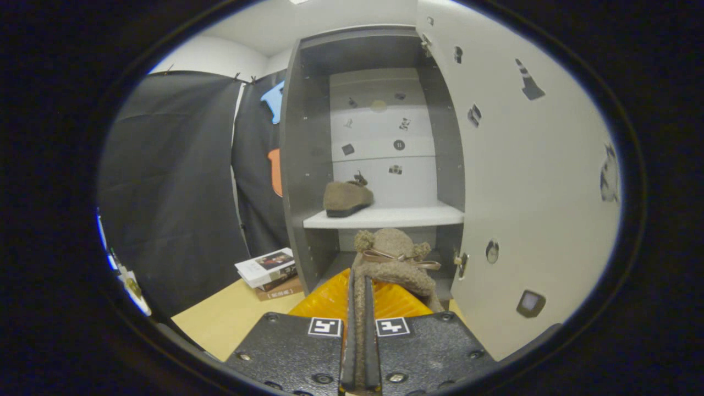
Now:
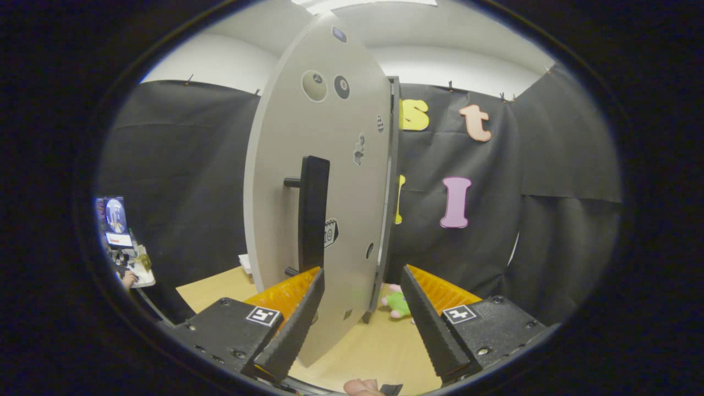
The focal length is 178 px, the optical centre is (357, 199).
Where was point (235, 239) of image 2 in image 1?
[227, 246]
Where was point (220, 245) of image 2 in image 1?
[210, 256]
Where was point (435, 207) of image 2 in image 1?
hidden
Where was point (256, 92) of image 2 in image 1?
[236, 76]
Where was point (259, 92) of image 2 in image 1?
[241, 75]
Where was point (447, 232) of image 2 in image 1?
hidden
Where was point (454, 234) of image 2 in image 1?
hidden
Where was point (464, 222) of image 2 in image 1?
hidden
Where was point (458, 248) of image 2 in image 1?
hidden
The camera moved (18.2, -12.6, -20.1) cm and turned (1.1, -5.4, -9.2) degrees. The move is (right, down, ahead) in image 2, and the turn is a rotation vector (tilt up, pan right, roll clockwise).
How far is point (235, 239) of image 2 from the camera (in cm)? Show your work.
Match in image 1: (227, 246)
Lens distortion: too large to triangulate
Depth by eye ≈ 104.4 cm
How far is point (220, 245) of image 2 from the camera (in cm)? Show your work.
Match in image 1: (210, 256)
Lens distortion: too large to triangulate
Depth by eye ≈ 94.6 cm
